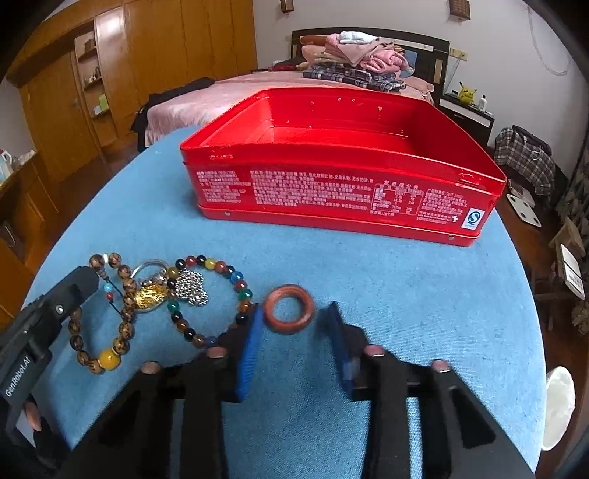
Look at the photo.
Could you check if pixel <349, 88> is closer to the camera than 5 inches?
No
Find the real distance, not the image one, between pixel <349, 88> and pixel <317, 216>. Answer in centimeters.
23.1 centimeters
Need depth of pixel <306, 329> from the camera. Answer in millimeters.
119 millimeters
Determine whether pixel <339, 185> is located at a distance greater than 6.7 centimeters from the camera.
Yes
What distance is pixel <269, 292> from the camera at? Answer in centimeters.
13.6 centimeters
